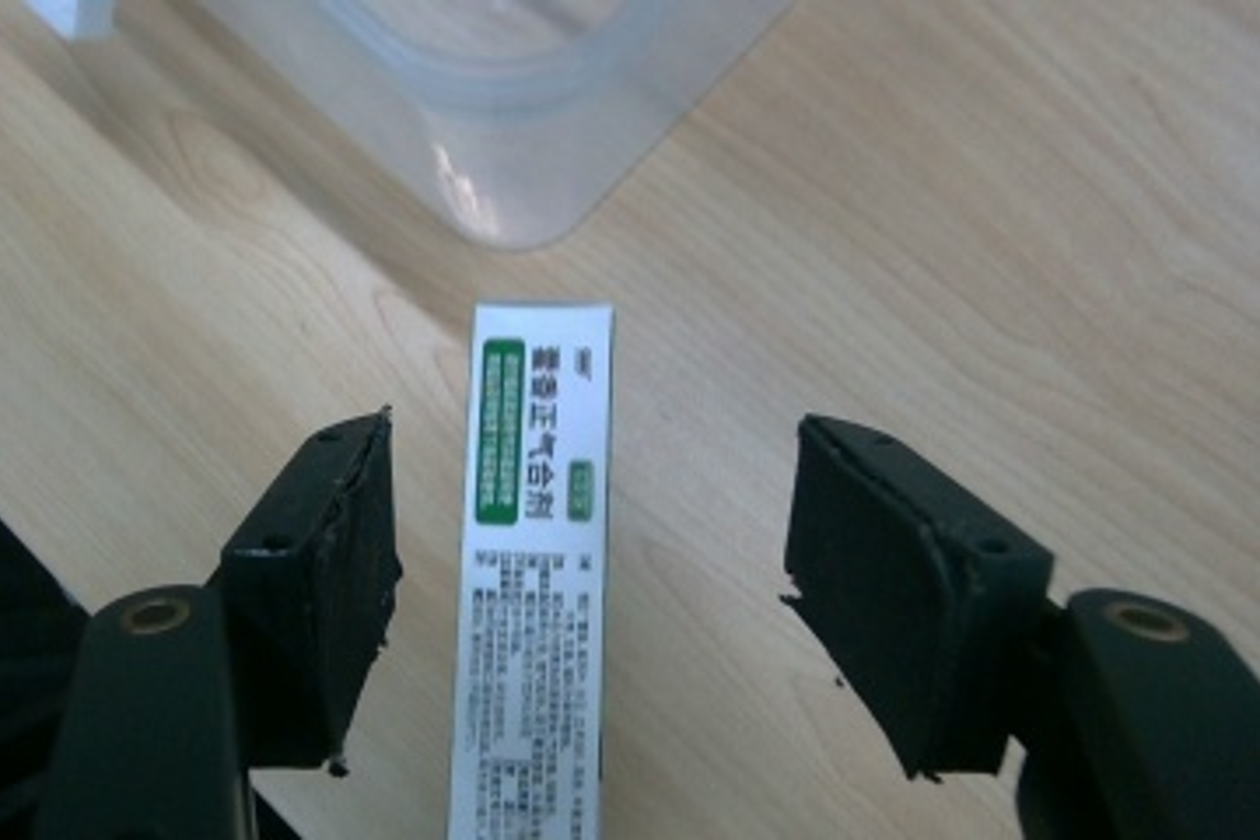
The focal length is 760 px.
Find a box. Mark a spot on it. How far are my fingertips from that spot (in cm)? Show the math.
Where the fingertips would meet: pixel (587, 464), depth ≈ 11.2 cm
Box: pixel (530, 621), depth ≈ 13.8 cm
Ahead = object depth - fingertip depth = 13.8 - 11.2 = 2.6 cm
Right of the fingertips ≈ -0.8 cm
Down from the fingertips ≈ 3.0 cm
Distance = sqrt(ahead^2 + right^2 + down^2) = sqrt(2.6^2 + (-0.8)^2 + 3.0^2) = 4.0 cm
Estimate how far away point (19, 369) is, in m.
0.245
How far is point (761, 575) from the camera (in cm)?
23.0
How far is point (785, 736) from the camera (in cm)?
22.2
